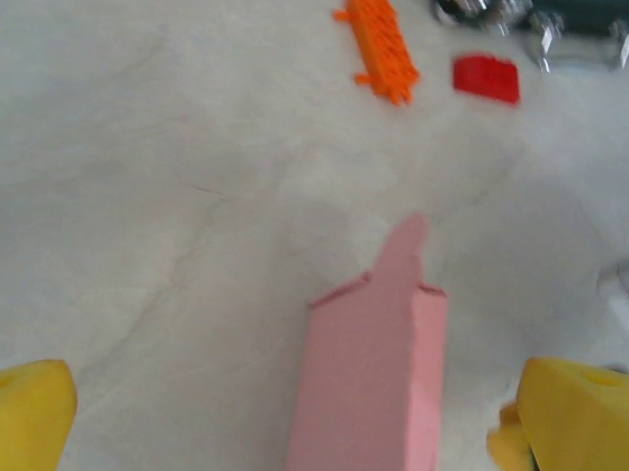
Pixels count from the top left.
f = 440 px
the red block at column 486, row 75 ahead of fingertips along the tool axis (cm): 33
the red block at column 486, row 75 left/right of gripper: right
